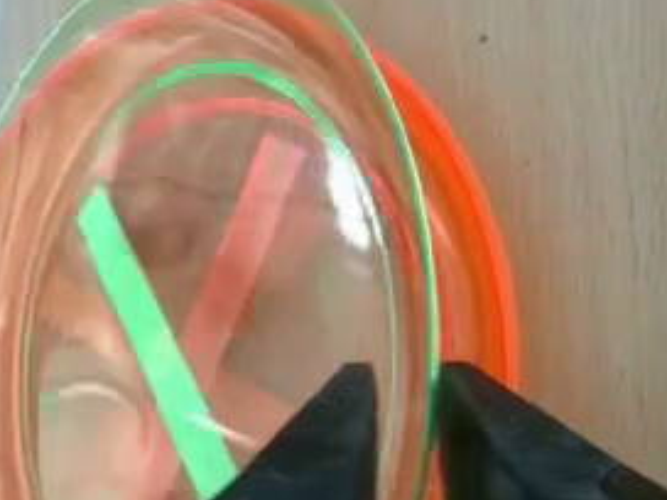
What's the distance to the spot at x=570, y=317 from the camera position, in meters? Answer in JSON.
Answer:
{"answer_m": 0.133}
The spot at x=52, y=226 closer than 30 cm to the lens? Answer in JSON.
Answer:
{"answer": true}
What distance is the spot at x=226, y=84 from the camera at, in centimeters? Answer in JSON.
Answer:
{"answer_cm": 16.0}
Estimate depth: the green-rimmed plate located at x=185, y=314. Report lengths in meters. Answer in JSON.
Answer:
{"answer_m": 0.169}
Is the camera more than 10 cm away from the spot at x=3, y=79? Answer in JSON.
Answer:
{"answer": true}
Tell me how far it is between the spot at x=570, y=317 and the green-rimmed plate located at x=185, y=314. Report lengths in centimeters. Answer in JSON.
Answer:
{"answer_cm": 8.0}
